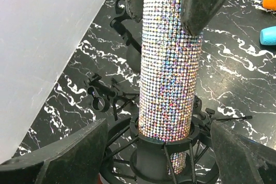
The distance separating the black shock mount at (x=155, y=181) from the fingertips is 3.9cm.
